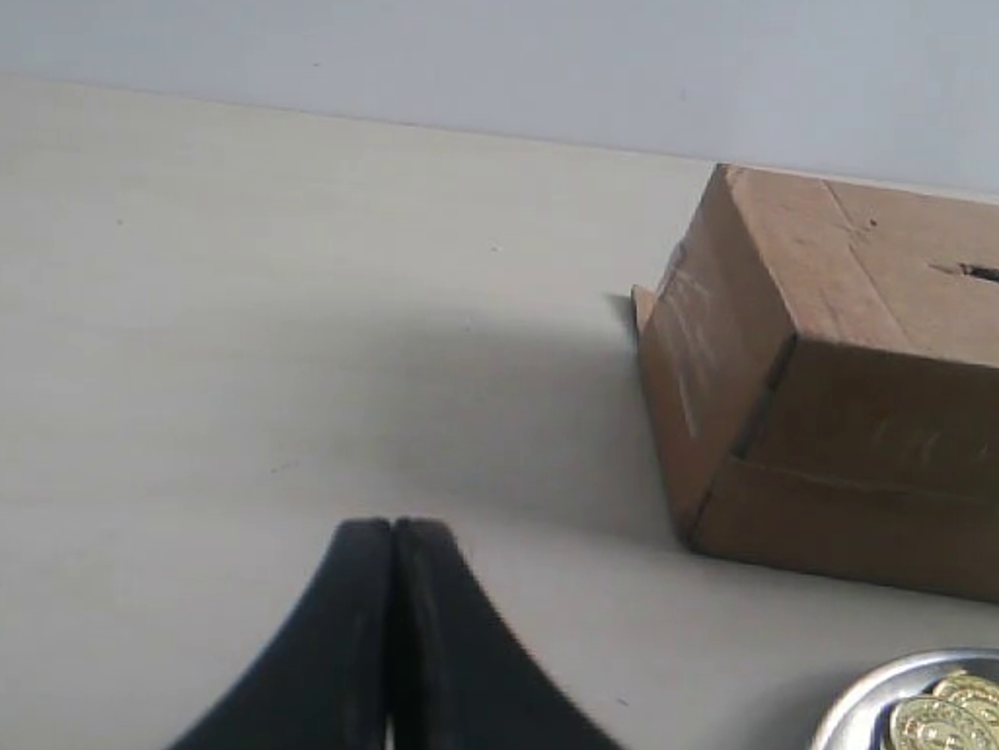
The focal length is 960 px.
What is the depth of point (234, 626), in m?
0.318
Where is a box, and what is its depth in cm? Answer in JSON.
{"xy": [863, 419], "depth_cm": 32.4}
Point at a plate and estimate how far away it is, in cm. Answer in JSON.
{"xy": [836, 749], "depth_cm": 29.4}
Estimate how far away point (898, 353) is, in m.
0.308
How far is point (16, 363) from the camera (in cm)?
41.3
